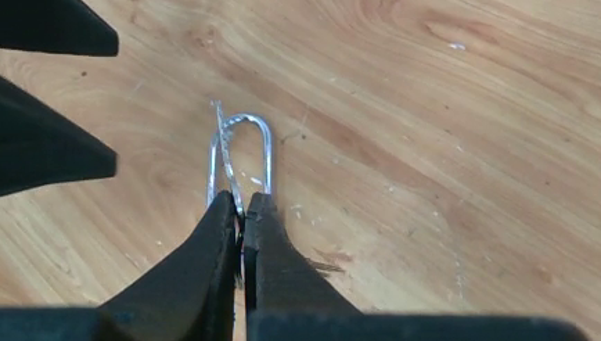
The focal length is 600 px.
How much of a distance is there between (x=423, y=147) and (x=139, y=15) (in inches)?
10.09

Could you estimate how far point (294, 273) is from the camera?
0.093 meters

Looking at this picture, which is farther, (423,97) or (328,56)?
(328,56)

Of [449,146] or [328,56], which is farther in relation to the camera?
[328,56]

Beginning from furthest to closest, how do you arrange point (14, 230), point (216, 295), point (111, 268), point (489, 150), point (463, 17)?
point (14, 230) → point (111, 268) → point (463, 17) → point (489, 150) → point (216, 295)

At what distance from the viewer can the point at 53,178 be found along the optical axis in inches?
9.45

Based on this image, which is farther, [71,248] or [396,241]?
[71,248]

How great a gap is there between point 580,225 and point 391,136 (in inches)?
4.47

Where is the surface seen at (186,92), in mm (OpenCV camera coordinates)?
(-84, -58, 430)

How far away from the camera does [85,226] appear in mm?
426

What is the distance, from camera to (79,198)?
1.427 feet

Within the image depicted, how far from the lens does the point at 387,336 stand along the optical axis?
3.4 centimetres

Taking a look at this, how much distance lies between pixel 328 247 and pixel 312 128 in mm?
78

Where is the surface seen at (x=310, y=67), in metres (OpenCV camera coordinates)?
(0.007, -0.070, 0.401)

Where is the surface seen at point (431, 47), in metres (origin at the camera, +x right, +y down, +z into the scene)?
(0.082, -0.078, 0.375)

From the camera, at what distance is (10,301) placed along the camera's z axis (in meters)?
0.430

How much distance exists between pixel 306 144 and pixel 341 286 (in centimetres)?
9.2

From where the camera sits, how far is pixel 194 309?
0.078 metres

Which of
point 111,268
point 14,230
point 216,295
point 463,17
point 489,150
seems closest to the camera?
point 216,295

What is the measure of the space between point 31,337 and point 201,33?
0.428 m

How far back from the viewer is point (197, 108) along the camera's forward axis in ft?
1.386

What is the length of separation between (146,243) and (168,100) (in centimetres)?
10.5

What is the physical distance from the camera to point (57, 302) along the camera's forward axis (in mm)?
415
